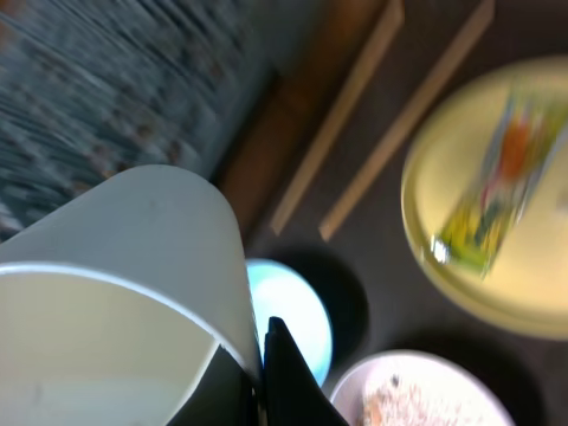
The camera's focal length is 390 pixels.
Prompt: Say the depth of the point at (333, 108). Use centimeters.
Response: 38.1 centimeters

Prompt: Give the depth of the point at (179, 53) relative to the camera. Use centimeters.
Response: 43.8 centimeters

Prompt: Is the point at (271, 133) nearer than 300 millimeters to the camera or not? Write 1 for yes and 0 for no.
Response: 0

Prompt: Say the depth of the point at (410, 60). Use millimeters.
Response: 359 millimeters

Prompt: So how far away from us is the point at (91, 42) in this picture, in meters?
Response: 0.505 meters

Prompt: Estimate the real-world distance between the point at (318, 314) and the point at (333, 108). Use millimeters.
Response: 196 millimeters

